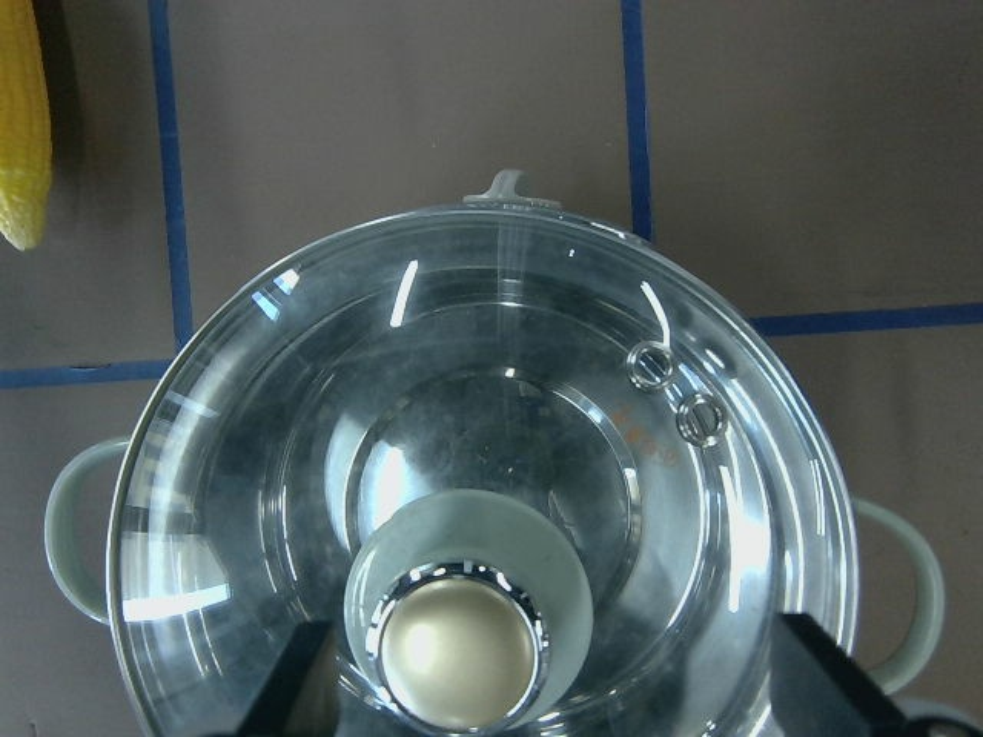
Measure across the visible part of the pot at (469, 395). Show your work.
Physical size ≈ 25.4 cm
Edge pixels: (85, 452), (833, 455)
Apparent size = sqrt((833 - 85)^2 + (455 - 452)^2) = 748 px
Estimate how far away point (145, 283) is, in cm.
37.3
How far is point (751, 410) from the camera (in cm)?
23.2
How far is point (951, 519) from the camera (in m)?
0.353
